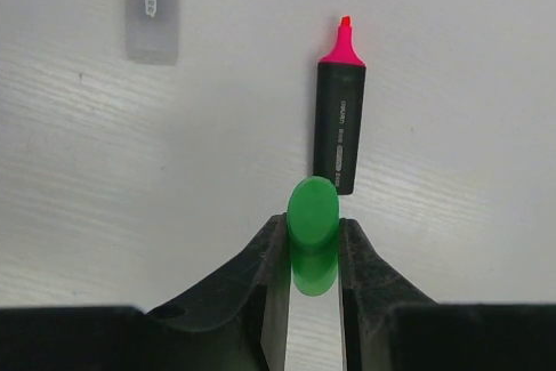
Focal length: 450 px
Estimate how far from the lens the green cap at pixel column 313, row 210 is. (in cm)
13.3 centimeters
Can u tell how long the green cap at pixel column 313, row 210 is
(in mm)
37 millimeters
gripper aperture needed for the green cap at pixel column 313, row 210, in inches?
0.5 inches
